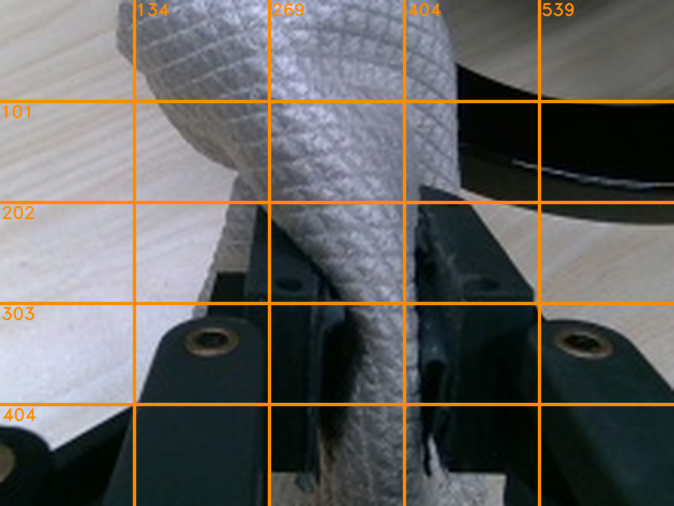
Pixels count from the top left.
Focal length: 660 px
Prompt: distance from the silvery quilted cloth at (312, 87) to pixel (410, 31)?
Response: 2.0 cm

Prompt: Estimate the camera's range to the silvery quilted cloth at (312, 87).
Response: 8.4 cm

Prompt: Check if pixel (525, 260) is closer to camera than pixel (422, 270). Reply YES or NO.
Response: NO

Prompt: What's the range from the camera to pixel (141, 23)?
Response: 8.6 cm

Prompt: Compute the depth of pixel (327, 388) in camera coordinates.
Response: 8.7 cm

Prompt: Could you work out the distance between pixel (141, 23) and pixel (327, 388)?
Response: 5.5 cm

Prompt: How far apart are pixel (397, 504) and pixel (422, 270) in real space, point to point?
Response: 3.0 cm

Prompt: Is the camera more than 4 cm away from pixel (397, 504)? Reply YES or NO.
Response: YES

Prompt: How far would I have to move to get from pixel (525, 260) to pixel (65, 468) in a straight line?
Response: 17.0 cm

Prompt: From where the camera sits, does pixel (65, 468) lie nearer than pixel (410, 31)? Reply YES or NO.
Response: YES

